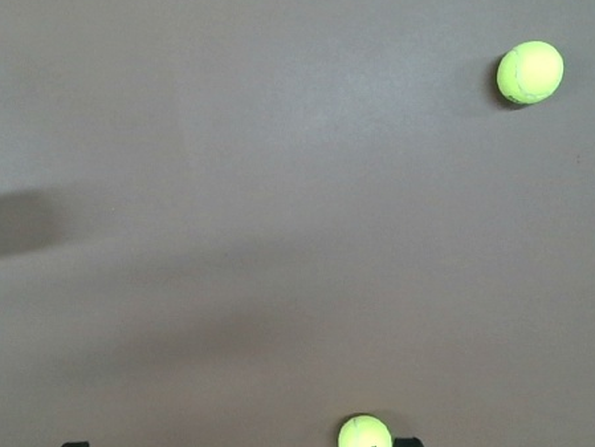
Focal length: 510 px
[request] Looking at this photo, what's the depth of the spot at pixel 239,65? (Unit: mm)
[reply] 623 millimeters.
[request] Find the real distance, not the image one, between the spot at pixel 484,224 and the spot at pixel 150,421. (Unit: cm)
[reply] The distance is about 51.4 centimeters.
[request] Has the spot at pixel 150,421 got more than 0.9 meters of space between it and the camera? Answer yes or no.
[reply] No
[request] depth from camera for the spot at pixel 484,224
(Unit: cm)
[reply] Somewhere near 64.7 centimeters.
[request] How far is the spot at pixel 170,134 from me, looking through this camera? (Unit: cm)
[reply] Close to 63.4 centimeters.
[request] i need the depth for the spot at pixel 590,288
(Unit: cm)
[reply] Close to 65.6 centimeters.
